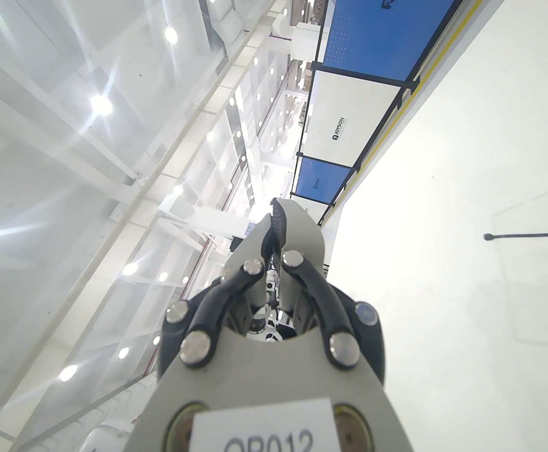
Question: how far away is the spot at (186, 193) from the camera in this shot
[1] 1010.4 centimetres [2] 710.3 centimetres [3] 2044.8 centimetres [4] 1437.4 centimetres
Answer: [2] 710.3 centimetres

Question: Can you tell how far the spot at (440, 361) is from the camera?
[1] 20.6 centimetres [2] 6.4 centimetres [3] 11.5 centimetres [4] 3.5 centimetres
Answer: [1] 20.6 centimetres

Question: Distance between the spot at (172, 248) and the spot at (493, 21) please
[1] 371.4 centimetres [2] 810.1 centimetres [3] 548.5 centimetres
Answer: [2] 810.1 centimetres

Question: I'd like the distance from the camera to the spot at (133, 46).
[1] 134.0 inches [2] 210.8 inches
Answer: [2] 210.8 inches

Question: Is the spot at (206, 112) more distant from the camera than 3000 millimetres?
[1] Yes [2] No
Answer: [1] Yes

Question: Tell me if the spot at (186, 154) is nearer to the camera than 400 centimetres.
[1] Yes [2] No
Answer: [2] No

